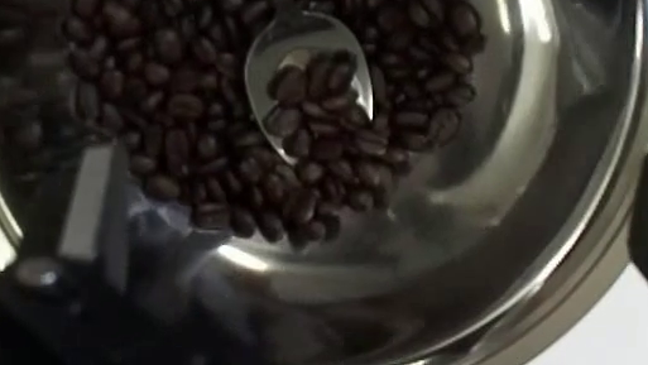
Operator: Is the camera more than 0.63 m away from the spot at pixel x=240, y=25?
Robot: no
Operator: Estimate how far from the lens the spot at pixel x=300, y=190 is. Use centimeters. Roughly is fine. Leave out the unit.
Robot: 28
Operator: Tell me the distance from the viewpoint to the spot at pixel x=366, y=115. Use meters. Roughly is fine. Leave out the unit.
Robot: 0.28
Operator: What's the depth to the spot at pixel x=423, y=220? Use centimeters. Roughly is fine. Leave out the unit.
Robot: 28
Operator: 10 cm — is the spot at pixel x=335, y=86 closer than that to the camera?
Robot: no
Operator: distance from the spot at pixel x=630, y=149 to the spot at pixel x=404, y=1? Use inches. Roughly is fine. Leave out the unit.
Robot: 3
